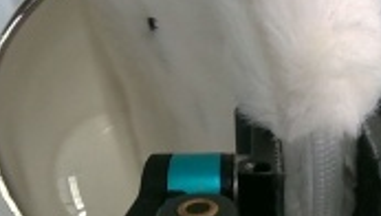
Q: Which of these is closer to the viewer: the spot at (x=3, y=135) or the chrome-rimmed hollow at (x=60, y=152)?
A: the spot at (x=3, y=135)
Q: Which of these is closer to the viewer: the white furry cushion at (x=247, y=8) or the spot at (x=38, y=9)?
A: the white furry cushion at (x=247, y=8)
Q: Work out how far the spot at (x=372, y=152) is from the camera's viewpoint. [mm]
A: roughly 87mm
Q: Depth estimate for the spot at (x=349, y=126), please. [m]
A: roughly 0.098m
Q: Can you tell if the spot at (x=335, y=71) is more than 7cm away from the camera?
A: yes
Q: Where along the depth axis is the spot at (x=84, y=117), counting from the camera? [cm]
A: roughly 23.0cm
